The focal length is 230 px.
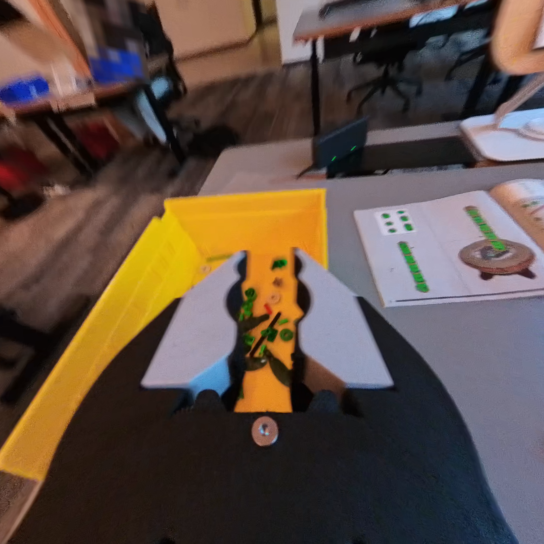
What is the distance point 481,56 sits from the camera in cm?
234.9

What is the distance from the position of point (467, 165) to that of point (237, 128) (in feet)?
8.577

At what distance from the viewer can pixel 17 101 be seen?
5.427 feet

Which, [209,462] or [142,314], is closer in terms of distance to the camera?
[209,462]

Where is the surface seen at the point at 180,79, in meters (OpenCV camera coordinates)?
(-0.903, -1.900, 2.256)

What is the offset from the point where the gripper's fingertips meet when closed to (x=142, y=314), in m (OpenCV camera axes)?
(-0.147, 0.063, 0.106)

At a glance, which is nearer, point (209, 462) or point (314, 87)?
point (209, 462)

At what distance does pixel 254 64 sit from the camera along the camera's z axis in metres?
4.092

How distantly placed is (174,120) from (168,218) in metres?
2.820

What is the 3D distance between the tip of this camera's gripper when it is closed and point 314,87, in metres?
1.933

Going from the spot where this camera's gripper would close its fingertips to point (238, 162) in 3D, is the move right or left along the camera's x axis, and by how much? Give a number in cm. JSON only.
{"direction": "left", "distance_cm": 8.1}

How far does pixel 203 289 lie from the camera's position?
0.324 ft

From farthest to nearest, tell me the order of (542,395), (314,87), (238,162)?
(314,87)
(238,162)
(542,395)

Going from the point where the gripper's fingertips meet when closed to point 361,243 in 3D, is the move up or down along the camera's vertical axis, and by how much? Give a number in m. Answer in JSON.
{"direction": "up", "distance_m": 0.028}

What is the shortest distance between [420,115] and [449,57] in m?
1.474

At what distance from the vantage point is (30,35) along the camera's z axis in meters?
1.376

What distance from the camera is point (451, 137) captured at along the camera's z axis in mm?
450

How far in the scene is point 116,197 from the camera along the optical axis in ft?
6.730

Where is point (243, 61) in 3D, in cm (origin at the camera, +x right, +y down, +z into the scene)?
(-54.1, -402.9, 437.7)

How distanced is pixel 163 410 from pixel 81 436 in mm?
18

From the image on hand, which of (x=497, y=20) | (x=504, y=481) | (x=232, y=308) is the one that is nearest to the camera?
(x=232, y=308)

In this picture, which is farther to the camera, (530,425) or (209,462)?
(530,425)

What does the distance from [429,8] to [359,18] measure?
295 millimetres

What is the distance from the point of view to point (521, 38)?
11.05 inches

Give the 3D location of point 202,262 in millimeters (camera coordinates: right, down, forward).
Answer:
(-112, -15, 367)

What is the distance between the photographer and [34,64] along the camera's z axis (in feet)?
12.590

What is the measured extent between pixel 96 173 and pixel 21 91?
2.827 feet
